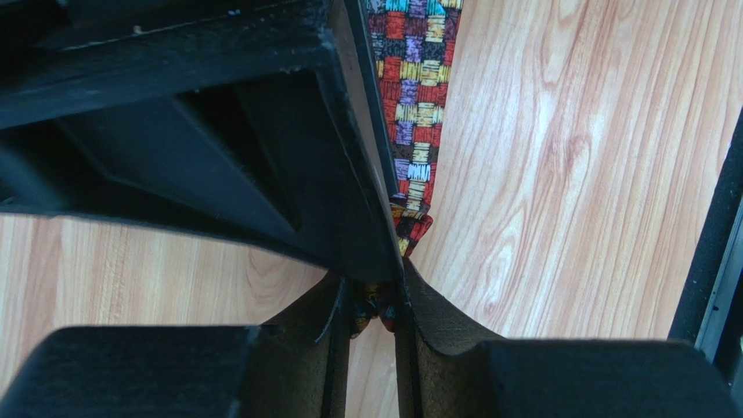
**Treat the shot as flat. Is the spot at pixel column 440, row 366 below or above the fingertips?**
Below

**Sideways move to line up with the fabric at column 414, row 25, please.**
Right: 0.014 metres

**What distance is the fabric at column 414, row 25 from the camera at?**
0.137 metres

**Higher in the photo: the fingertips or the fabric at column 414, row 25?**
The fabric at column 414, row 25

